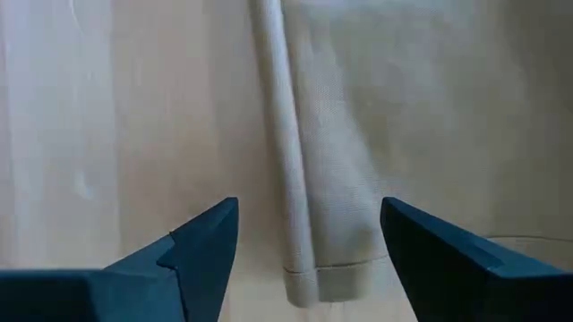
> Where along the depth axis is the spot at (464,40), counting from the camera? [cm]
approximately 11.5cm
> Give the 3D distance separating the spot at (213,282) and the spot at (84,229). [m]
approximately 0.077m
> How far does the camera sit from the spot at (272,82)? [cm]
approximately 11.5cm
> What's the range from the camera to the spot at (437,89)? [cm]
approximately 11.6cm
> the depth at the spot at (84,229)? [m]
approximately 0.120m
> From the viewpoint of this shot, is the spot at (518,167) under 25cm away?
yep
